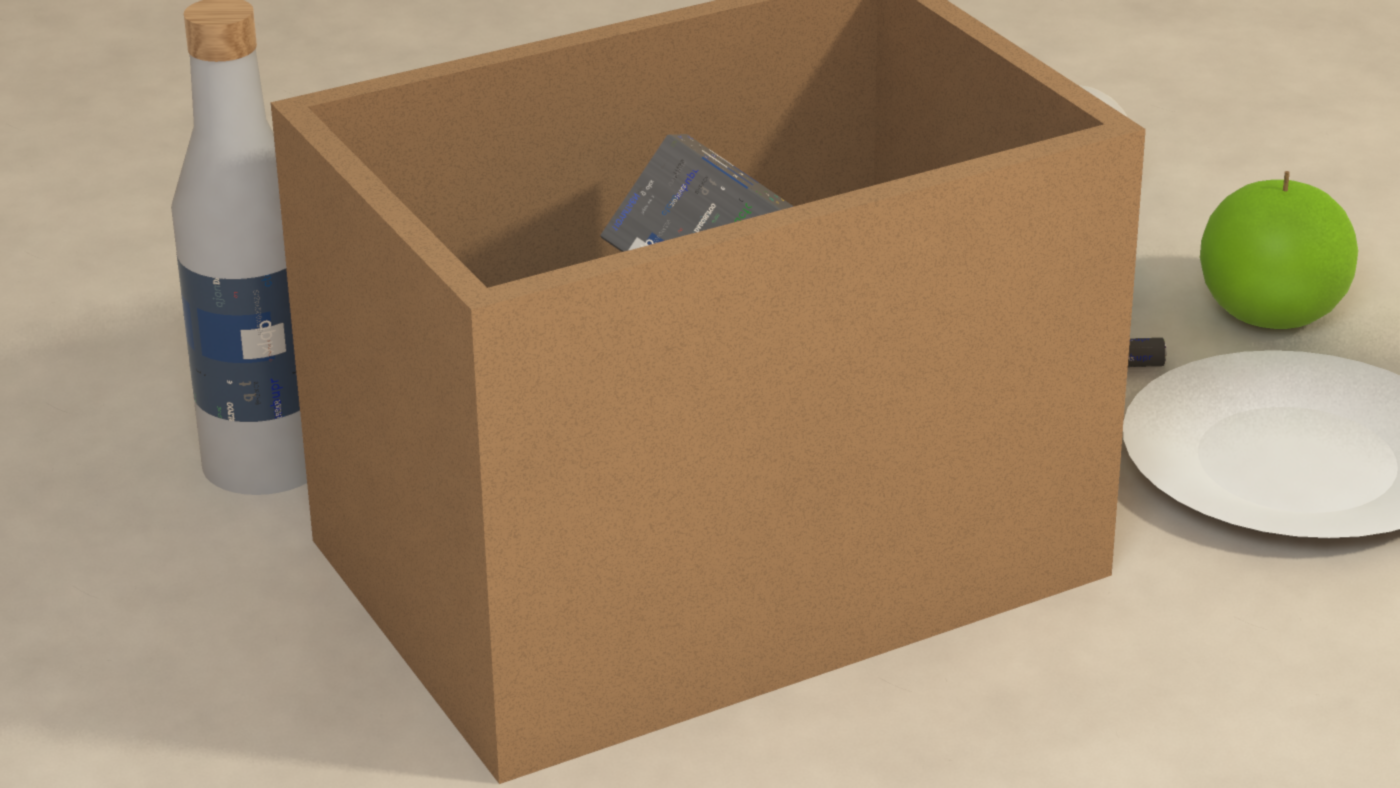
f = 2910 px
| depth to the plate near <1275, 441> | 1.38 meters |
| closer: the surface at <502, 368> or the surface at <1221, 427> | the surface at <502, 368> |
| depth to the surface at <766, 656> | 1.21 meters |
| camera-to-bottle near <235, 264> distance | 1.29 meters |
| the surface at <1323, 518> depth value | 1.31 meters |
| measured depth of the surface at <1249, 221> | 1.44 meters |
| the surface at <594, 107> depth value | 1.28 meters |
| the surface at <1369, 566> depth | 1.30 meters |
